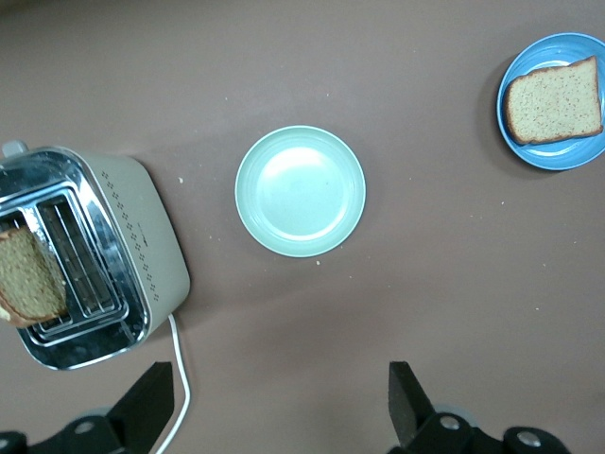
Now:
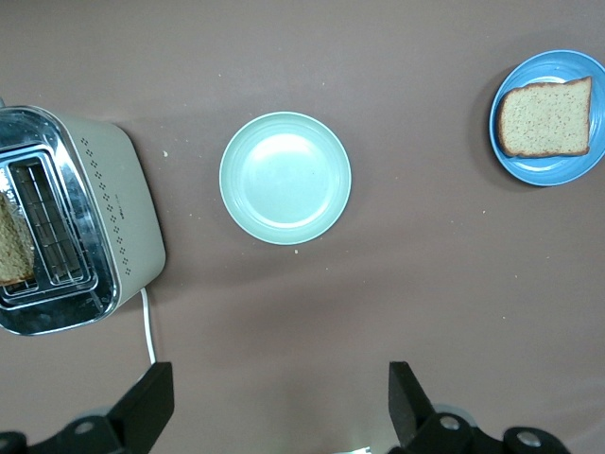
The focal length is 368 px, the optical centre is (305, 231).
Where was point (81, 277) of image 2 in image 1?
[112, 307]
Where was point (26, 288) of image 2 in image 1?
[61, 322]
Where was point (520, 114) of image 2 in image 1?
[527, 102]
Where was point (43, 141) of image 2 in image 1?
[67, 178]
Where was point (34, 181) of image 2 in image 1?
[61, 218]
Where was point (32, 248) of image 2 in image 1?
[64, 283]
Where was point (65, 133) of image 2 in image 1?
[87, 169]
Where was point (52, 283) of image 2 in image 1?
[85, 315]
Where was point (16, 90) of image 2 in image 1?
[36, 135]
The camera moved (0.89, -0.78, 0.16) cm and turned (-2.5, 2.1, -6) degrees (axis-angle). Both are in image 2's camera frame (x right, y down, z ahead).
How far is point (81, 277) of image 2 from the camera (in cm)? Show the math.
Match in image 1: (112, 307)
Lens distortion: small
With the camera's turn undone = (112, 307) rotated by (2.5, -2.1, 6) degrees = (90, 270)
Disparity in x = 90 − 81 = 9 px, too small to triangulate
Depth by eye ≈ 41.0 cm
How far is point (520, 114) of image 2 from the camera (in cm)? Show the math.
Match in image 1: (527, 102)
Lens distortion: small
With the camera's turn undone = (527, 102) rotated by (2.5, -2.1, 6) degrees = (525, 110)
Disparity in x = 525 − 520 = 5 px, too small to triangulate
Depth by eye ≈ 55.0 cm
